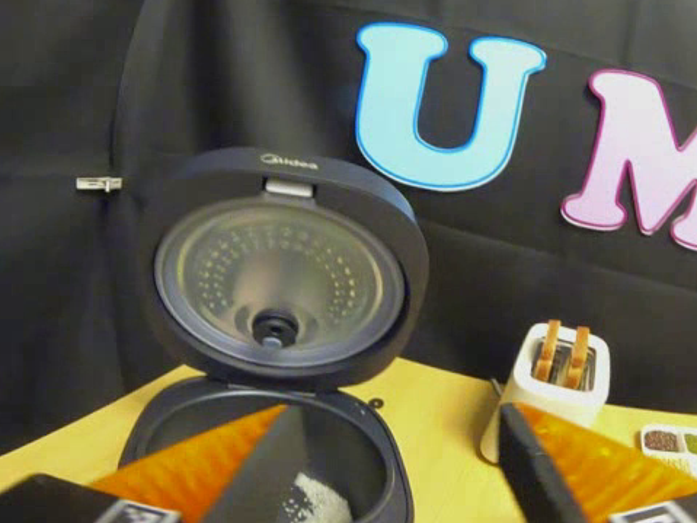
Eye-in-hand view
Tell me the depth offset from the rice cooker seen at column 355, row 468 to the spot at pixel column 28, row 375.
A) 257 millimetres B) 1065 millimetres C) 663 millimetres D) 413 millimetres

D

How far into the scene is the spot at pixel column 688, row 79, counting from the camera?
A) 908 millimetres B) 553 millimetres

B

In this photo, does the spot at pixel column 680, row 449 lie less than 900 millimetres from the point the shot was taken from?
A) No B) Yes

B

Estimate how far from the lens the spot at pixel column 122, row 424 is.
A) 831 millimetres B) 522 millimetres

B

